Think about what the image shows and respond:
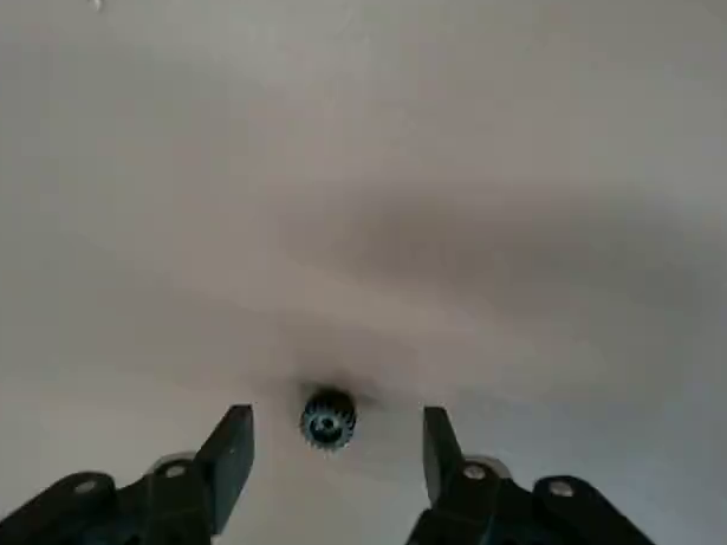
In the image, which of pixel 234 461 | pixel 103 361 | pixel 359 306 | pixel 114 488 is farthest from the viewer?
pixel 103 361

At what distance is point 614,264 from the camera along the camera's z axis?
6.33 inches

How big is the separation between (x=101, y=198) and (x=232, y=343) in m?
0.077

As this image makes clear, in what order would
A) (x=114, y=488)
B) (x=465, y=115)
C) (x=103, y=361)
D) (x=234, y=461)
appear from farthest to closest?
1. (x=103, y=361)
2. (x=465, y=115)
3. (x=234, y=461)
4. (x=114, y=488)

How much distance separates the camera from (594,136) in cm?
15.1

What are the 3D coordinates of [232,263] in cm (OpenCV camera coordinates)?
(-5.1, -0.4, 17.9)

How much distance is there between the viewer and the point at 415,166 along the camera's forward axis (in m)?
0.160

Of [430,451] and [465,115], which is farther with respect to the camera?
[465,115]

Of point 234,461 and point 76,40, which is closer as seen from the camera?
point 234,461

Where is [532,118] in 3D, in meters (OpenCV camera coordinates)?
(0.056, -0.051, 0.151)

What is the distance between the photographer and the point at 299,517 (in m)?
0.210

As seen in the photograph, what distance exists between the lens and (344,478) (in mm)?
200

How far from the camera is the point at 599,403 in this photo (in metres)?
0.176

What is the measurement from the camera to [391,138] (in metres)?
0.159

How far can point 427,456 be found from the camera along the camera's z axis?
0.425 feet

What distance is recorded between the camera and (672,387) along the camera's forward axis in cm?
17.0

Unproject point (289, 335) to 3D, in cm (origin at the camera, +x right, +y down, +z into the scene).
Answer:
(-3.0, 2.5, 18.5)

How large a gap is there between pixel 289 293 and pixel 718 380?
0.536 ft

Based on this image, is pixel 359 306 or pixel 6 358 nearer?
pixel 359 306

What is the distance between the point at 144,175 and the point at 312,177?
0.215 feet

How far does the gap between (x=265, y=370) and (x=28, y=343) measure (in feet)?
0.358

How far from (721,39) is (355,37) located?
0.368 ft
